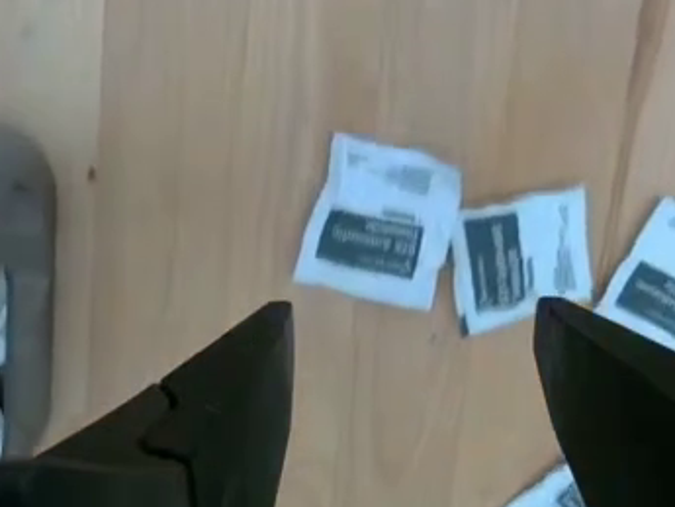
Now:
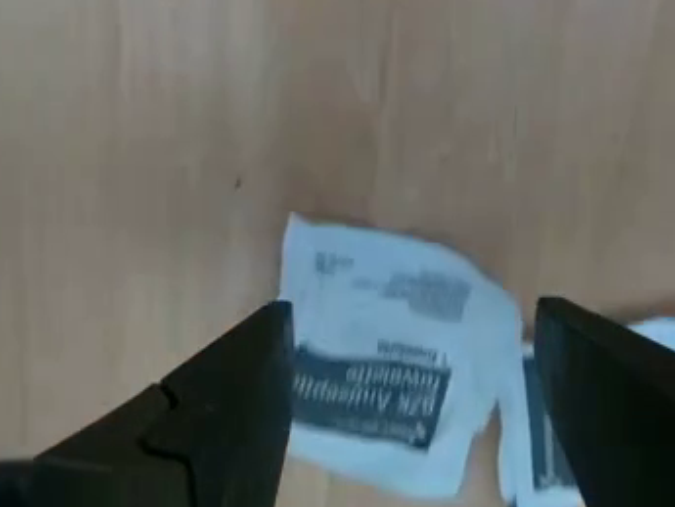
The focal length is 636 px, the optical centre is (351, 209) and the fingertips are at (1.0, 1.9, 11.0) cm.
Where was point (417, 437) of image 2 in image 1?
[406, 270]
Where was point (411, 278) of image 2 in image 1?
[399, 169]
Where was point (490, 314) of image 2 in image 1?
[443, 190]
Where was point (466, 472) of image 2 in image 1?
[436, 297]
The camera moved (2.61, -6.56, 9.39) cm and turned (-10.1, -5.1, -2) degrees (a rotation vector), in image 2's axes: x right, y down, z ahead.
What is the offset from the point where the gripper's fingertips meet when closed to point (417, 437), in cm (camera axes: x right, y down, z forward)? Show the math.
In image 1: (406, 270)
Lens distortion: small
Corrected for the turn = (406, 270) rotated by (10.1, 5.1, 2) degrees = (463, 160)
Parallax in y = 160 - 437 = -277 px
Pixels from centre = 160 - 209 = -49 px
Depth = (focal length * move down - pixels from centre * move ahead) / parallax = (636 * (-6.56) - (-49) * 9.39) / (-277) = (-4172.16 - (-460.11)) / (-277) = -3712.05 / (-277) = 13.4 cm
Right of the camera = (x - centre x) * depth / focal length = (417 - 351) * 13.4 / 636 = 1.4 cm
Down from the camera = (y - centre y) * depth / focal length = (437 - 209) * 13.4 / 636 = 4.8 cm
Offset = (right, down, depth) - fingertips = (1.4, 4.8, 13.4) - (1.0, 1.9, 11.0) = (0.4, 2.9, 2.4) cm
Between the fingers? no
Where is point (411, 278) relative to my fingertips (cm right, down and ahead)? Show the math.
In image 1: (399, 169)
Lens distortion: small
Corrected for the turn = (399, 169) rotated by (10.1, 5.1, 2) degrees = (462, 56)
Parallax in y = 56 - 278 = -222 px
Pixels from centre = 56 - 209 = -153 px
Depth = (focal length * move down - pixels from centre * move ahead) / parallax = (636 * (-6.56) - (-153) * 9.39) / (-222) = (-4172.16 - (-1436.67)) / (-222) = -2735.49 / (-222) = 12.3 cm
Right of the camera = (x - centre x) * depth / focal length = (411 - 351) * 12.3 / 636 = 1.2 cm
Down from the camera = (y - centre y) * depth / focal length = (278 - 209) * 12.3 / 636 = 1.3 cm
Offset = (right, down, depth) - fingertips = (1.2, 1.3, 12.3) - (1.0, 1.9, 11.0) = (0.2, -0.6, 1.3) cm
Between the fingers? maybe
